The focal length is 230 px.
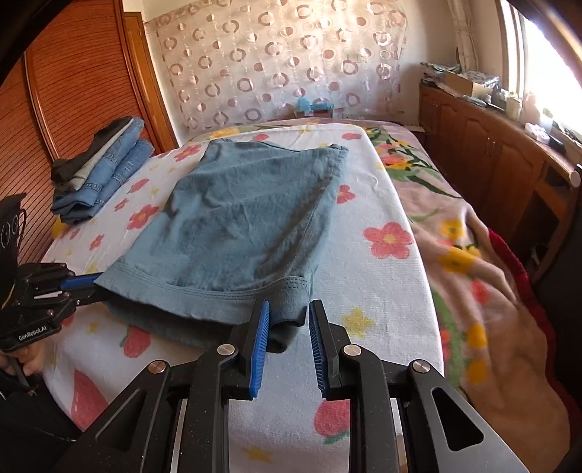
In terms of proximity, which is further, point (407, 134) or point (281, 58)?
point (281, 58)

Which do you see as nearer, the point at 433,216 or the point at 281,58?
the point at 433,216

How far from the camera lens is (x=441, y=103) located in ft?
5.31

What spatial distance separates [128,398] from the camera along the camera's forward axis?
0.175ft

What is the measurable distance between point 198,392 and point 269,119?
2.69 meters

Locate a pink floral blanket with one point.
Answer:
[476, 255]

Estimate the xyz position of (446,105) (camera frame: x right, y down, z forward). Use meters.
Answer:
(1.345, -1.161, 1.549)

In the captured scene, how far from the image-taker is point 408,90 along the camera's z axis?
1996 millimetres

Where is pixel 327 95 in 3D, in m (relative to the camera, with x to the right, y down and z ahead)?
(0.381, -1.470, 2.179)

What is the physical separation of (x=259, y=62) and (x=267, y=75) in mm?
169

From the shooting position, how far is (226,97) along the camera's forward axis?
7.299ft

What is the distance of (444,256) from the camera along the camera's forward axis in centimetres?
46.5

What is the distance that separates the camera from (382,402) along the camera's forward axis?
58mm

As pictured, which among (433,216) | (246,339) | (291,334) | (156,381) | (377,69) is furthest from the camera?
(377,69)

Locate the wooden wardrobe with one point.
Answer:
(67, 88)

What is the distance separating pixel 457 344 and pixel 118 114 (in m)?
1.73

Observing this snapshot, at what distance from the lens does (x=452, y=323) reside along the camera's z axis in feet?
1.18

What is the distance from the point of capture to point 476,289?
38.9 cm

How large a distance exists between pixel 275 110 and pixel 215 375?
2.66 m
